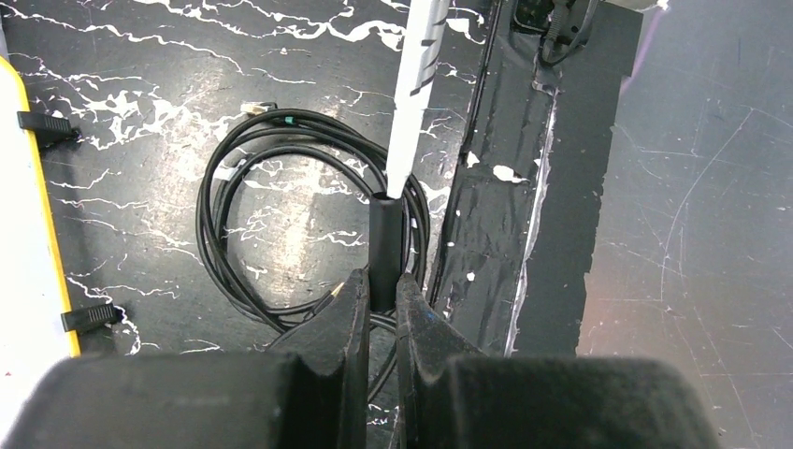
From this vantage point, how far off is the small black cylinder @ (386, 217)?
131 mm

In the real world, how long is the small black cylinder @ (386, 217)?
38 mm

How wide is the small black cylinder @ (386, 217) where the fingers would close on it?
11 mm

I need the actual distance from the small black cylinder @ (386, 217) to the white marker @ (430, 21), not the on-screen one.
58 mm

